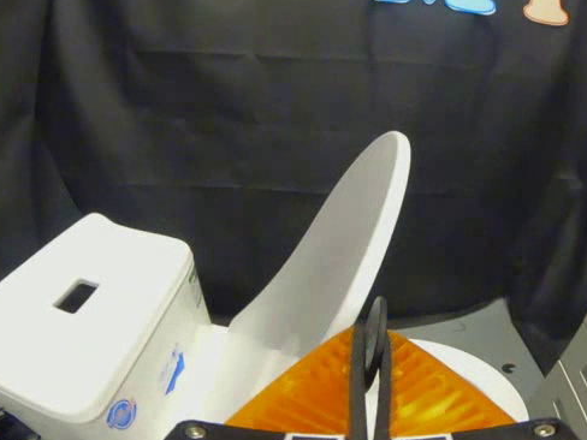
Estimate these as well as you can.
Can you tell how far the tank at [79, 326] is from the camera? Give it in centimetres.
I'd say 32.8 cm.
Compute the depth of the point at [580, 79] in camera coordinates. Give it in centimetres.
I'd estimate 89.4 cm.
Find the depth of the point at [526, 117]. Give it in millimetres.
947 mm from the camera.
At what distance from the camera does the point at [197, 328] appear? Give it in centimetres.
Looks like 50.5 cm.
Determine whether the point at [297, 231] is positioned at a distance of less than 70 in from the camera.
yes
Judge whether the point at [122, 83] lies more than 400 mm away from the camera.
yes
